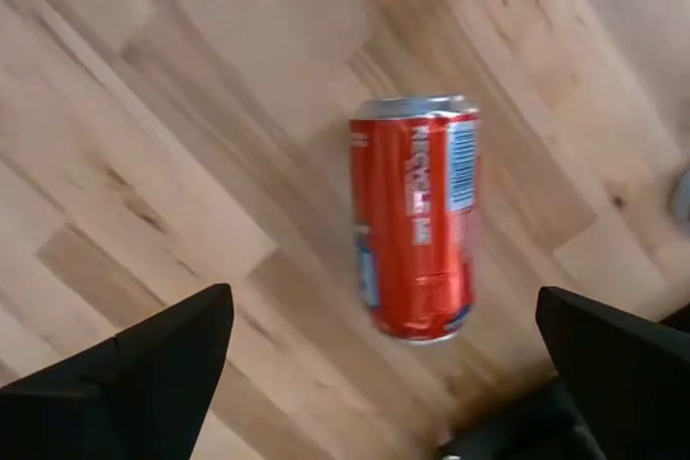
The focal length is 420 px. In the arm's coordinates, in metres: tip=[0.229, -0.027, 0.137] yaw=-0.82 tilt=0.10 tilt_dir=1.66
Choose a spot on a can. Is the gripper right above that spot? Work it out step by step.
Can: pixel (415, 159)
Where the gripper would land: (395, 213)
Error right in the image ≈ 0.008 m
Error up in the image ≈ 0.026 m
Image right, in the arm's axes = (cos(yaw), sin(yaw)) = (cos(-0.82), sin(-0.82)) = (0.682, -0.731)
Image up, in the arm's axes = (-sin(yaw), cos(yaw)) = (0.731, 0.682)
Move = error right · image right + error up · image up = 0.008 · (0.682, -0.731) + 0.026 · (0.731, 0.682) = (0.024, 0.012) m
Target = tip + move = (0.229, -0.027) + (0.024, 0.012) = (0.253, -0.015) m
Distance to move = √(0.024² + 0.012²) = 0.027 m
Lined up (within 0.02 m)? 0.027 ≥ 0.02, so no
